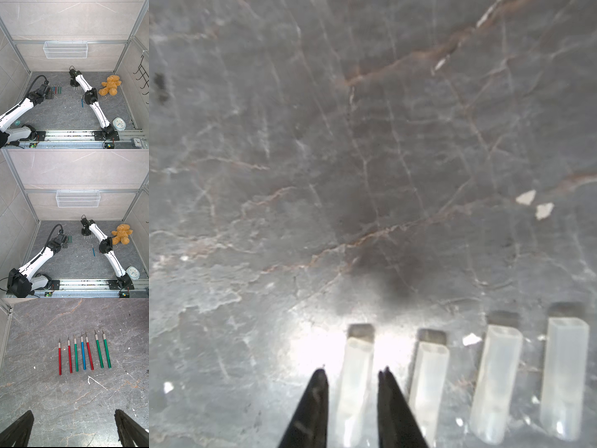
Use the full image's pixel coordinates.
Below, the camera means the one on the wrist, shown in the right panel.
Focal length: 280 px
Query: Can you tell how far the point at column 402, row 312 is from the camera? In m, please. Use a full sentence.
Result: The camera is separated from the point at column 402, row 312 by 0.110 metres.
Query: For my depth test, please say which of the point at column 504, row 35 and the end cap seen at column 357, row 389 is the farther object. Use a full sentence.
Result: Comparing the end cap seen at column 357, row 389 and the point at column 504, row 35, the more distant object is the end cap seen at column 357, row 389.
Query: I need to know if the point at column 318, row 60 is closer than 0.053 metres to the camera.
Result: no
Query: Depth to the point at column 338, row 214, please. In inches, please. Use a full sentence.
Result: Looking through the camera, the point at column 338, row 214 is about 4.0 inches away.
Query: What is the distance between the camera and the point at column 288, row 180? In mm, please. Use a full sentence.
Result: The camera sees the point at column 288, row 180 at a depth of 98 millimetres.
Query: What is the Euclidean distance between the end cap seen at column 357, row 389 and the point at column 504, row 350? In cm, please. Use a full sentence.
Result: The end cap seen at column 357, row 389 and the point at column 504, row 350 are 6.1 centimetres apart.
